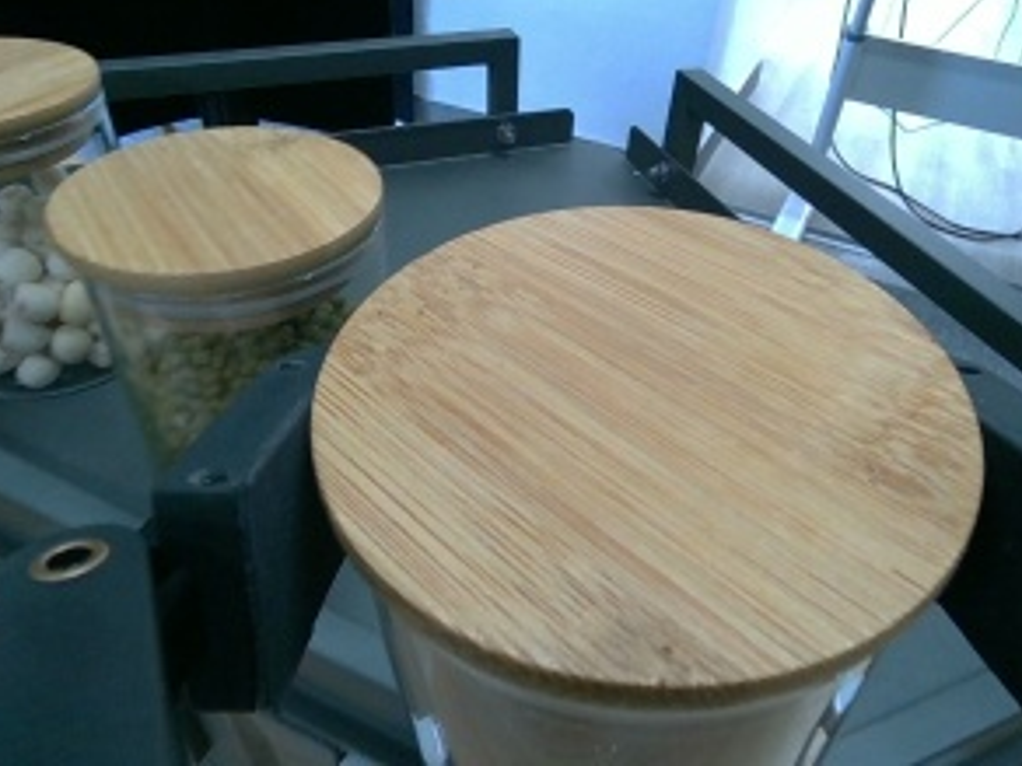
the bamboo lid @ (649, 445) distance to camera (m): 0.061
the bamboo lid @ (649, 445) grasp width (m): 0.053
